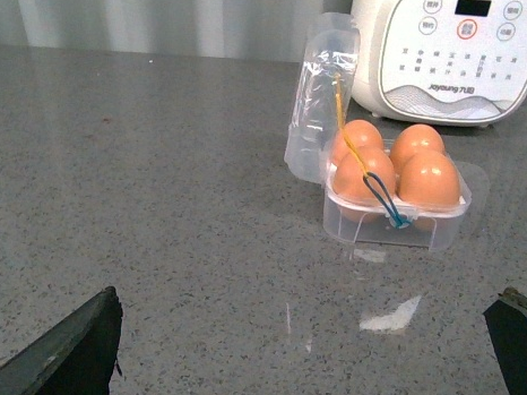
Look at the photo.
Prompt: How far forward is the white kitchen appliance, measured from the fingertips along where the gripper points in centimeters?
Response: 38.4 cm

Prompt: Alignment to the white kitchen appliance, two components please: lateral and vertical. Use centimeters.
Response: 17.1 cm right, 2.3 cm up

